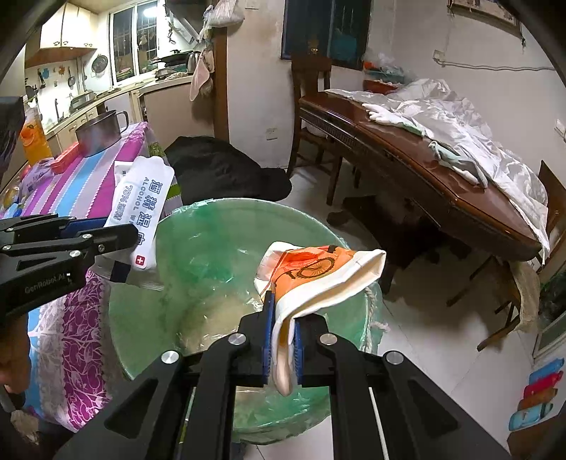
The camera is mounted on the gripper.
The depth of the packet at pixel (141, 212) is 151 mm.
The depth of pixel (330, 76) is 1212 mm.
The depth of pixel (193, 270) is 247 mm.
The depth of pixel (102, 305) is 149 mm.
